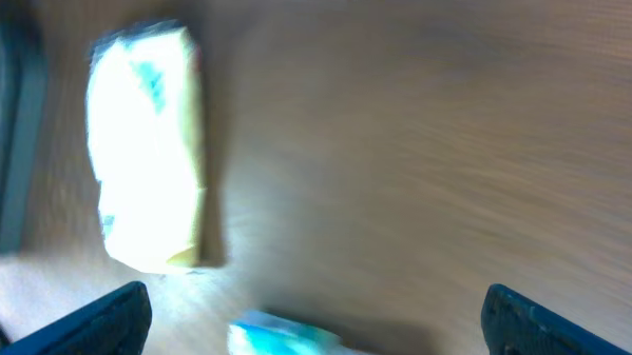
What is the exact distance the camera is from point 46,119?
1.554 feet

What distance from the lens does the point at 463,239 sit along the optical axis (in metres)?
0.202

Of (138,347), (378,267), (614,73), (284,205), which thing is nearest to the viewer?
(138,347)

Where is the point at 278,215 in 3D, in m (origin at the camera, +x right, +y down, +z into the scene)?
(-0.030, 0.030, 0.272)

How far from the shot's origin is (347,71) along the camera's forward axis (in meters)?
0.237

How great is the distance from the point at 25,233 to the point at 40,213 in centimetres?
5.7

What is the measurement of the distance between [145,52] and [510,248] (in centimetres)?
30.9

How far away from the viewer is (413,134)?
215 mm

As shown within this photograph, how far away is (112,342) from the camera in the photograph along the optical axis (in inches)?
3.09

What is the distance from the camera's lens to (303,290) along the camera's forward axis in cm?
26.2

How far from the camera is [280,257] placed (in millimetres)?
272

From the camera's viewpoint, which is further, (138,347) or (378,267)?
(378,267)

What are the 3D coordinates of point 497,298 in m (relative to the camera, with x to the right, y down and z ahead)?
(0.047, 0.031, 0.088)

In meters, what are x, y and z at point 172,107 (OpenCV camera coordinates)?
(-0.123, -0.060, 0.293)

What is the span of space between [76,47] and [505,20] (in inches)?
18.97

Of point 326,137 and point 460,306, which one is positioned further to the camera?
point 326,137

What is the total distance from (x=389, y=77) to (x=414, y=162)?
0.058 m

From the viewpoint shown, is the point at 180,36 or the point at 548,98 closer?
the point at 548,98

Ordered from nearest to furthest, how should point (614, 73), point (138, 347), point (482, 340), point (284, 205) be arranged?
point (138, 347) → point (614, 73) → point (482, 340) → point (284, 205)

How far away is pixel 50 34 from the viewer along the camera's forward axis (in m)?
0.465

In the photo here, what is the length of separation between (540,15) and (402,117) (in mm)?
89

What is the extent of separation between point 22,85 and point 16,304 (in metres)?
0.353

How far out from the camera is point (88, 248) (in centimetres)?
42.6
